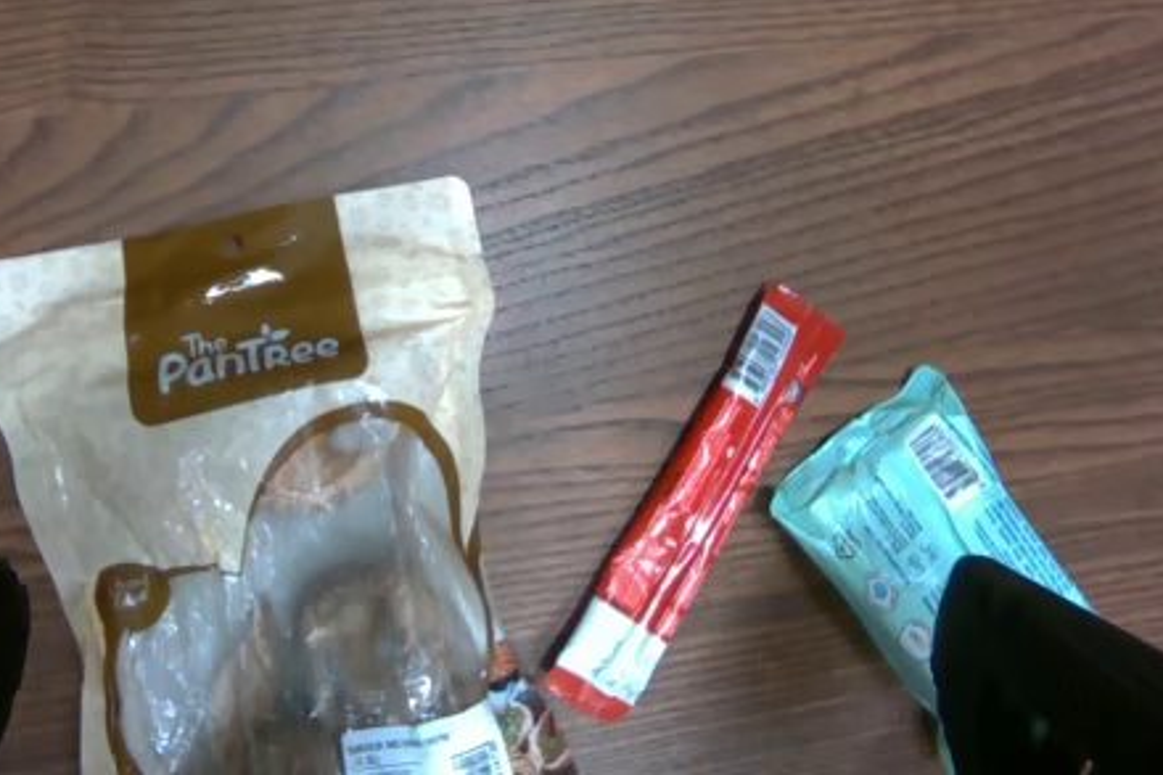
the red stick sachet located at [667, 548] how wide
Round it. 3 cm
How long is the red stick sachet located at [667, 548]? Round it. 16 cm
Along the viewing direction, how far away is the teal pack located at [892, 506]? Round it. 29 cm
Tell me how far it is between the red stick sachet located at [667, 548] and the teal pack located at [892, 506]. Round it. 8 cm
